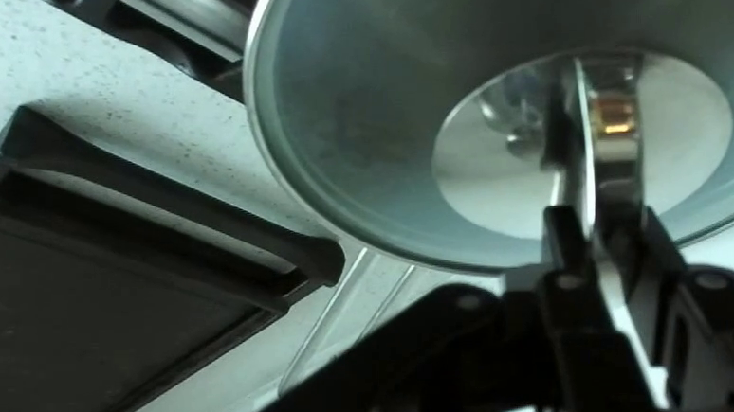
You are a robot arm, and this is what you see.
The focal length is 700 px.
The picture puts the point at column 630, row 132 at a depth of 150 millimeters.
Looking through the camera, the point at column 166, row 280 is about 506 millimeters away.
Relative to the camera, the point at column 304, row 177 sits at a depth of 200 millimeters.
The depth of the point at column 188, row 218 exceeds that of the point at column 279, row 18 by 292 millimeters.
